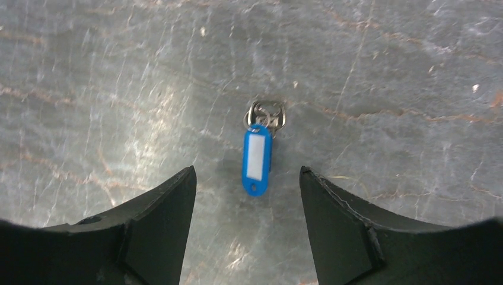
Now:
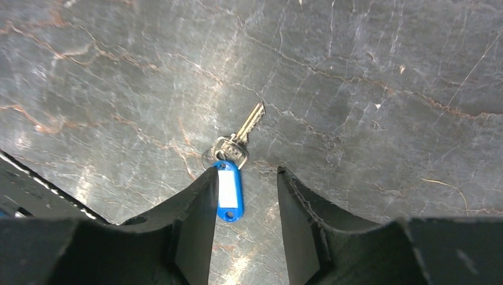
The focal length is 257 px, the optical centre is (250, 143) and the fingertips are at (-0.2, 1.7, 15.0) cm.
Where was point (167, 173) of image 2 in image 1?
[89, 209]
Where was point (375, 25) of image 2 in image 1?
[267, 50]
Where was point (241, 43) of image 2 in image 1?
[154, 72]
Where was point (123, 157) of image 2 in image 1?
[35, 200]
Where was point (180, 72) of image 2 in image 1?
[95, 103]
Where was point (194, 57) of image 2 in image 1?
[109, 89]
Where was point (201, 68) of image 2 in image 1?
[117, 98]
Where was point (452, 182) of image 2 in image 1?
[352, 175]
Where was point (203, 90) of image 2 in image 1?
[121, 119]
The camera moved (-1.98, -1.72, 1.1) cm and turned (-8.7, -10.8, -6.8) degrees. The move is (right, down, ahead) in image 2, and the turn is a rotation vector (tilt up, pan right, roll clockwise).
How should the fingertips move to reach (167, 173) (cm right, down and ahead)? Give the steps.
Same point in image 1: (89, 209)
Lens distortion: small
With the camera's turn undone = (89, 209) rotated by (8.7, 10.8, 6.8) degrees = (149, 150)
Parallax in y = 150 - 173 = -23 px
Pixels from centre = 150 - 143 = 7 px
Depth = (focal length × move down - pixels from centre × move ahead) / parallax = (257 × (-1.72) - 7 × 1.1) / (-23) = (-442.04 - 7.7) / (-23) = -449.74 / (-23) = 19.6 cm
Right of the camera = (x - centre x) × depth / focal length = (167 - 250) × 19.6 / 257 = -6.3 cm
Down from the camera = (y - centre y) × depth / focal length = (173 - 143) × 19.6 / 257 = 2.3 cm
Offset = (right, down, depth) - fingertips = (-6.3, 2.3, 19.6) - (-0.2, 1.7, 15.0) = (-6.1, 0.6, 4.6) cm
Between the fingers? no
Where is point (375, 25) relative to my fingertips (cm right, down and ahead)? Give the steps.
Same point in image 1: (267, 50)
Lens distortion: small
With the camera's turn undone = (267, 50) rotated by (8.7, 10.8, 6.8) degrees = (335, 5)
Parallax in x = 335 - 375 = -40 px
Pixels from centre = 335 - 250 = 85 px
Depth = (focal length × move right - pixels from centre × move ahead) / parallax = (257 × (-1.98) - 85 × 1.1) / (-40) = (-508.86 - 93.5) / (-40) = -602.36 / (-40) = 15.1 cm
Right of the camera = (x - centre x) × depth / focal length = (375 - 250) × 15.1 / 257 = 7.3 cm
Down from the camera = (y - centre y) × depth / focal length = (25 - 143) × 15.1 / 257 = -6.9 cm
Offset = (right, down, depth) - fingertips = (7.3, -6.9, 15.1) - (-0.2, 1.7, 15.0) = (7.5, -8.6, 0.1) cm
Between the fingers? no
